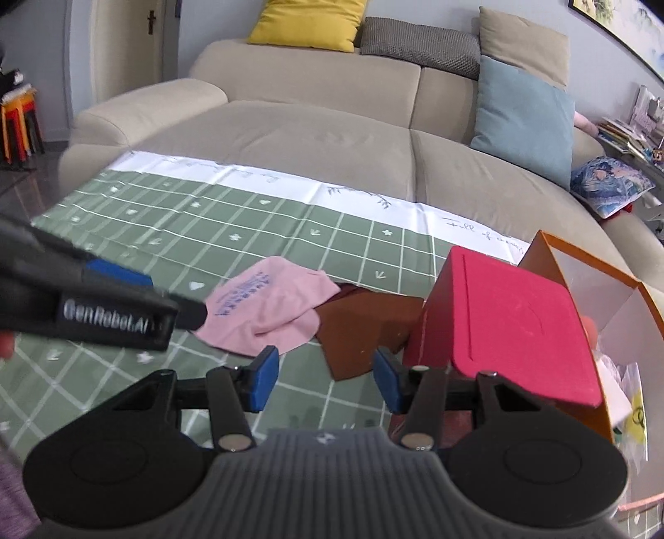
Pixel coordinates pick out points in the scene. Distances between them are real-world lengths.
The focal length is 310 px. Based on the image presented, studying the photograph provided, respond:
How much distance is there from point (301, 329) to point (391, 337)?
8.3 centimetres

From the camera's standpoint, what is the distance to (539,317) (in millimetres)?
172

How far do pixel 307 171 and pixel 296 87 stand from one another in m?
0.702

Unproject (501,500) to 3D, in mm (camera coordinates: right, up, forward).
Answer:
(30, -38, 37)

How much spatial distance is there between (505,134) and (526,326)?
966mm

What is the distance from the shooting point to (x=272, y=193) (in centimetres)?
47.0

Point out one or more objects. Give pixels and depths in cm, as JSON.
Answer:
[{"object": "open orange cardboard box", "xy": [544, 253], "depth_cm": 26.0}, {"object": "yellow cushion", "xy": [307, 20], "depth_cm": 89.2}]

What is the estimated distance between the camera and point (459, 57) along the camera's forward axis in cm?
88.6

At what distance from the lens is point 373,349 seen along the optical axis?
274mm

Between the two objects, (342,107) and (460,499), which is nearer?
(460,499)

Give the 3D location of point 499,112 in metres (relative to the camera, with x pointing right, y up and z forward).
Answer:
(0.588, 0.569, 0.832)

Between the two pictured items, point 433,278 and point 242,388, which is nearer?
point 242,388

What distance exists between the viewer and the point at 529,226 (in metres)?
0.560

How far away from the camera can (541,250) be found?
268 mm

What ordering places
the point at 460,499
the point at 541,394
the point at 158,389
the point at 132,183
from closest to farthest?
the point at 460,499 → the point at 158,389 → the point at 541,394 → the point at 132,183

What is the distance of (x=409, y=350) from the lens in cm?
25.9

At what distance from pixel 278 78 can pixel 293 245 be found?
977 millimetres

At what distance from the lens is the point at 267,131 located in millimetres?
694
